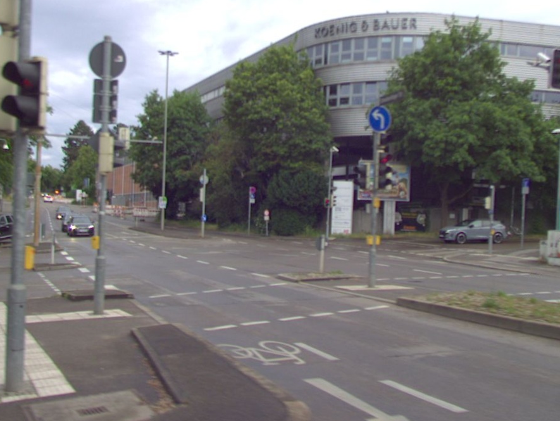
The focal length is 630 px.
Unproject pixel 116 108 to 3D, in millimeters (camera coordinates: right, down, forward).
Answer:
(-2615, -1585, 9990)

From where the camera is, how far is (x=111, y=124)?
9.77 metres

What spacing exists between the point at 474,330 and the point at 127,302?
645 centimetres

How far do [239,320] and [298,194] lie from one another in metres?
37.9

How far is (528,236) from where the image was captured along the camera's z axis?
49.2 m

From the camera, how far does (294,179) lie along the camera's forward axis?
4729cm

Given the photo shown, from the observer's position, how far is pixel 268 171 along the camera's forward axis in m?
51.2

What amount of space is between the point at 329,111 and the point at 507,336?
4503 cm

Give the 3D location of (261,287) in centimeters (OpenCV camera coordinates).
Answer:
(-44, 178, 1497)

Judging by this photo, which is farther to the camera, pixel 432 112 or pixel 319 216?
pixel 319 216

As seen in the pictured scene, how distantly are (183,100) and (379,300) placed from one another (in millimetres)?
61318

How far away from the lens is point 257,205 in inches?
2139

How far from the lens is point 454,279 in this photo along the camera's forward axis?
1811 cm

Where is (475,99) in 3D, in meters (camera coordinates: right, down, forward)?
(12.93, -7.15, 42.80)

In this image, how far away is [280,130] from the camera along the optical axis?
172 ft

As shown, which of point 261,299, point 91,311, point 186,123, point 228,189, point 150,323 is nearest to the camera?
point 150,323

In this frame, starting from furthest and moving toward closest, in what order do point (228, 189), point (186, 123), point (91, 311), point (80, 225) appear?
point (186, 123) > point (228, 189) > point (80, 225) > point (91, 311)

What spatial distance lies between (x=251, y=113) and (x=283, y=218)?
819cm

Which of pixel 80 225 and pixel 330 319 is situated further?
pixel 80 225

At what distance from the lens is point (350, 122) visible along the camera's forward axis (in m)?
51.5

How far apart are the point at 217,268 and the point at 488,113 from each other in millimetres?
27102

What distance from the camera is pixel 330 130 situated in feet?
171
